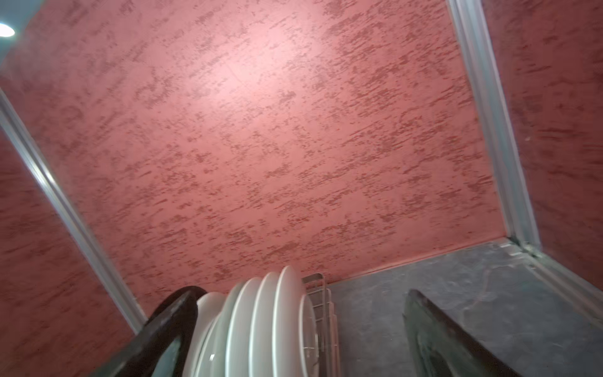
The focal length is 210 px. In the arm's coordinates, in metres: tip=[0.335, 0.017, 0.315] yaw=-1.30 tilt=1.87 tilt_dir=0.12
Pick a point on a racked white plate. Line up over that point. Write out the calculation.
Racked white plate: pixel (260, 335)
Where the gripper would land: below the picture
Gap right in the picture ≈ -0.102 m
Gap up in the picture ≈ 0.149 m
Picture right, in the arm's axes = (cos(yaw), sin(yaw)) = (cos(-1.30), sin(-1.30)) = (0.267, -0.964)
Picture up, in the arm's axes = (-sin(yaw), cos(yaw)) = (0.964, 0.267)
Move = gap right · picture right + gap up · picture up = -0.102 · (0.267, -0.964) + 0.149 · (0.964, 0.267) = (0.116, 0.138) m
New position = tip + move = (0.335, 0.017) + (0.116, 0.138) = (0.451, 0.155) m
Distance to move = √(0.116² + 0.138²) = 0.180 m
Lined up before moving (within 0.02 m)? 0.180 ≥ 0.02, so no
